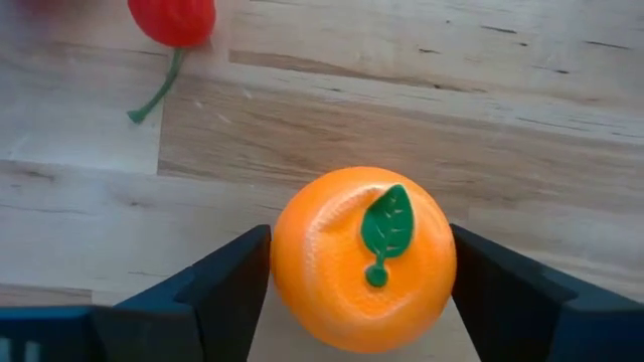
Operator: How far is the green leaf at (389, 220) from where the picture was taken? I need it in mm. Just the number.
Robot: 83
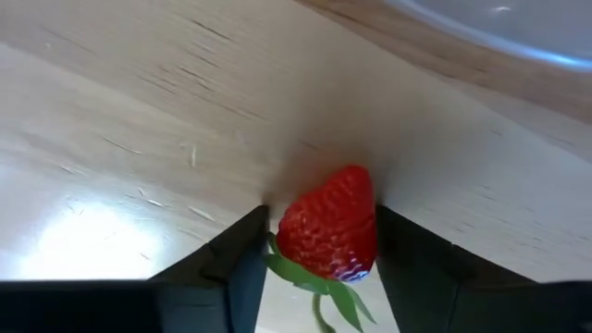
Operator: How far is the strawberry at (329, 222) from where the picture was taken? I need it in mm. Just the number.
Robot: 86
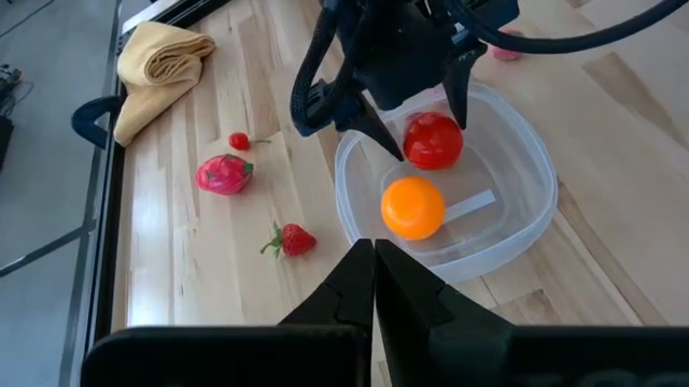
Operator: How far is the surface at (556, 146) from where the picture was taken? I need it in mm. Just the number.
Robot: 302
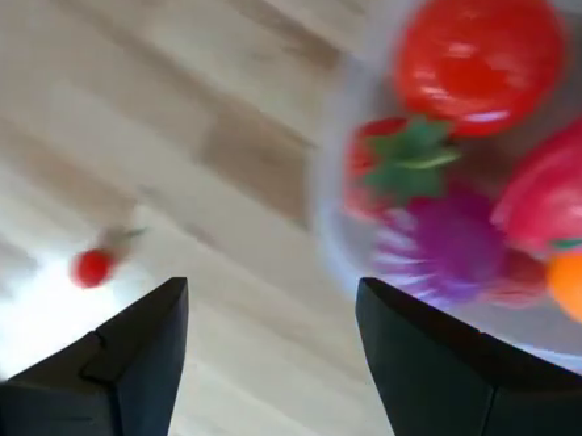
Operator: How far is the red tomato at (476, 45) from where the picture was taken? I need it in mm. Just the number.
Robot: 140
